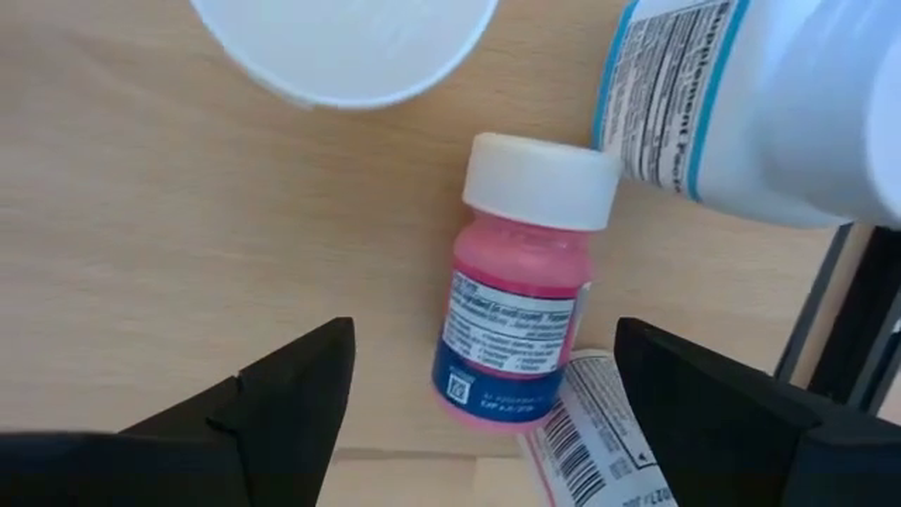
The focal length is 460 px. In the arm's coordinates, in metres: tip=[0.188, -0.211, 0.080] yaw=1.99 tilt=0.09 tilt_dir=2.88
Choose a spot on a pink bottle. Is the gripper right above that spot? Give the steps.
Pink bottle: at (520, 313)
Where the gripper would land: (486, 319)
Offset right in the picture ≈ 0.008 m
Offset up in the picture ≈ 0.002 m
Picture right, in the arm's axes = (cos(yaw), sin(yaw)) = (cos(1.99), sin(1.99)) = (-0.407, 0.913)
Picture up, in the arm's axes = (-sin(yaw), cos(yaw)) = (-0.913, -0.407)
Move = offset right · picture right + offset up · picture up = 0.008 · (-0.407, 0.913) + 0.002 · (-0.913, -0.407) = (-0.005, 0.006) m
Goal = tip + move = (0.188, -0.211) + (-0.005, 0.006) = (0.183, -0.205) m
Length of the move = √((-0.005)² + 0.006²) = 0.008 m
Lined up (within 0.02 m)? 0.008 < 0.02, so yes
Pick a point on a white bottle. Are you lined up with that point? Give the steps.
White bottle: at (745, 97)
Where the gripper would land: (486, 319)
Offset right in the picture ≈ 0.043 m
Offset up in the picture ≈ 0.052 m
Picture right, in the arm's axes = (cos(yaw), sin(yaw)) = (cos(1.99), sin(1.99)) = (-0.407, 0.913)
Picture up, in the arm's axes = (-sin(yaw), cos(yaw)) = (-0.913, -0.407)
Move = offset right · picture right + offset up · picture up = 0.043 · (-0.407, 0.913) + 0.052 · (-0.913, -0.407) = (-0.065, 0.018) m
Goal = tip + move = (0.188, -0.211) + (-0.065, 0.018) = (0.123, -0.193) m
Length of the move = √((-0.065)² + 0.018²) = 0.067 m
Lined up (within 0.02 m)? 0.067 ≥ 0.02, so no
